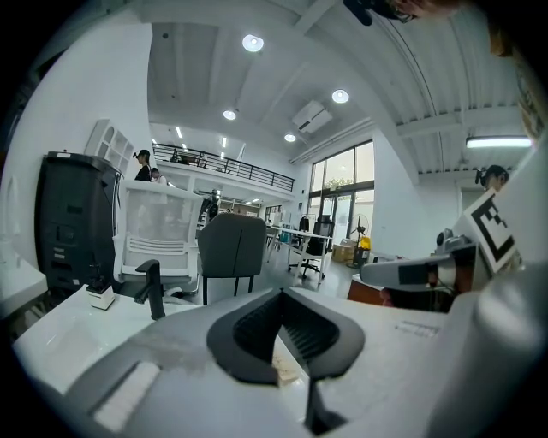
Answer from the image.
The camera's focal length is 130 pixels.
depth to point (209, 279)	1.290 m
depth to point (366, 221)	3.146 m
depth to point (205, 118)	3.747 m
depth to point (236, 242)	0.677 m
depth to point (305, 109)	3.232 m
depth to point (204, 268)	0.619 m
